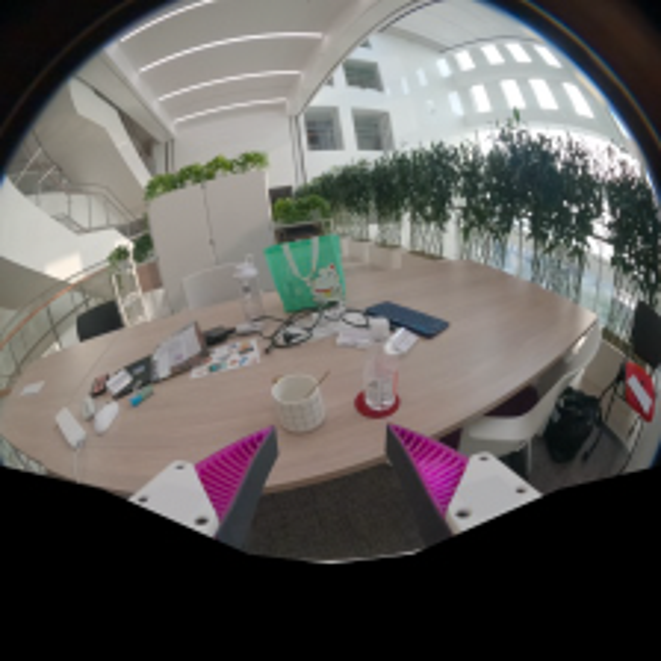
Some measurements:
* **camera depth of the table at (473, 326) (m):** 0.72
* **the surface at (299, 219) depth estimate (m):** 3.08
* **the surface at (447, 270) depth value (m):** 1.31
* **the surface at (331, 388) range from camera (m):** 0.55
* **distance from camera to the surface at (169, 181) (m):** 2.25
